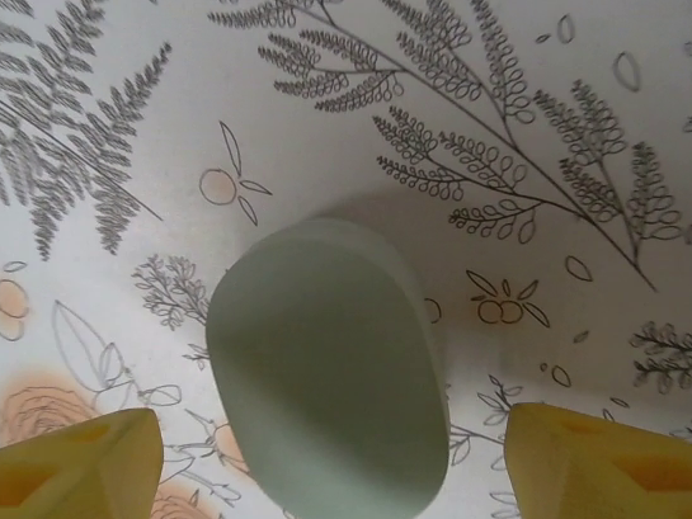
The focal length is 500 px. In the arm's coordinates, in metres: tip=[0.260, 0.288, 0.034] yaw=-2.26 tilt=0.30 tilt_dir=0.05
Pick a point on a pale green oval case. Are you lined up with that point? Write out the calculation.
Pale green oval case: pixel (326, 381)
Spot straight below the gripper: (333, 429)
Error right in the image ≈ 0.001 m
Error up in the image ≈ 0.013 m
Image right, in the arm's axes = (cos(yaw), sin(yaw)) = (cos(-2.26), sin(-2.26)) = (-0.636, -0.772)
Image up, in the arm's axes = (-sin(yaw), cos(yaw)) = (0.772, -0.636)
Move = error right * image right + error up * image up = 0.001 * (-0.636, -0.772) + 0.013 * (0.772, -0.636) = (0.009, -0.009) m
Target = tip + move = (0.260, 0.288) + (0.009, -0.009) = (0.269, 0.279) m
Distance to move = sqrt(0.009^2 + (-0.009)^2) = 0.013 m
Lined up (within 0.02 m)? 0.013 < 0.02, so yes
